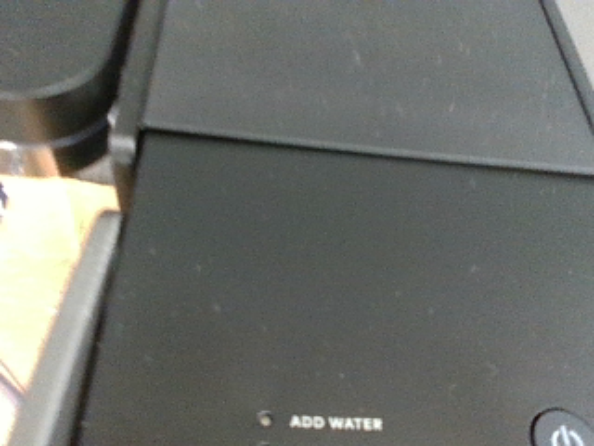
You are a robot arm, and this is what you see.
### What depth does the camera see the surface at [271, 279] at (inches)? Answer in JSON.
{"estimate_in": 4.2}

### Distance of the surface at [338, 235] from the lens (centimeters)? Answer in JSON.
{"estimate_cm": 11.5}

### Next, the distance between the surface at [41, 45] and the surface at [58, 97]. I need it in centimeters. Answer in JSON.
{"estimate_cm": 1.5}

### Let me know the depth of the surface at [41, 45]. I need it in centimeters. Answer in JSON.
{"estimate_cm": 13.1}

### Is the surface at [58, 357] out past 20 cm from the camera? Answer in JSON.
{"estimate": false}

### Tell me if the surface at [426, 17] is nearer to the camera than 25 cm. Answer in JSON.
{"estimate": true}

